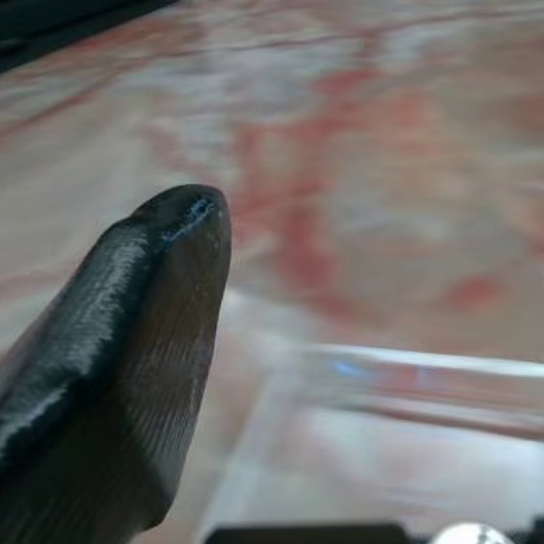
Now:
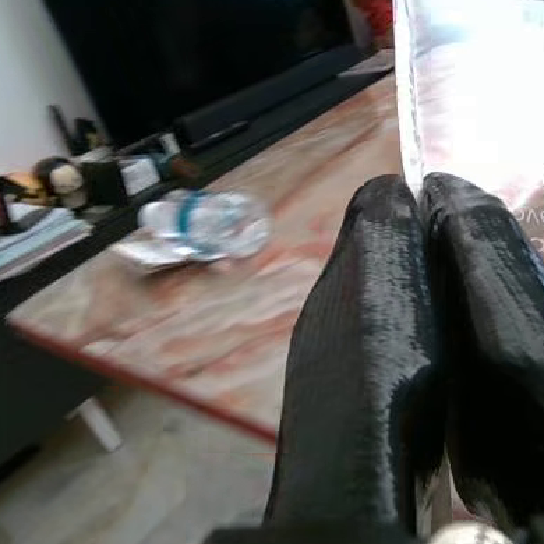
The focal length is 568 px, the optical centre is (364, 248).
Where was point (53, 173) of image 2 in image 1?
out of view
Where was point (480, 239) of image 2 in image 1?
moved
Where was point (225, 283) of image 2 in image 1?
out of view
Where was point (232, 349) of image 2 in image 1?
out of view
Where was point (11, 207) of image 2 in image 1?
out of view
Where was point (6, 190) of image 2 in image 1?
out of view
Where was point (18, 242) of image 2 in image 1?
out of view
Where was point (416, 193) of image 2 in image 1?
moved
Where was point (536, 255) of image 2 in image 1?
moved
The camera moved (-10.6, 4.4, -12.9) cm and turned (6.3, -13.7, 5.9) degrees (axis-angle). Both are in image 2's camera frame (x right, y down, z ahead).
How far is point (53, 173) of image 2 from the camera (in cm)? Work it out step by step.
Match in image 1: out of view, so can't triangulate
Estimated depth ≈ 107.7 cm
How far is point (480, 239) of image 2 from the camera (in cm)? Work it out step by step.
Match in image 1: it moved, so can't triangulate
Estimated depth ≈ 6.8 cm
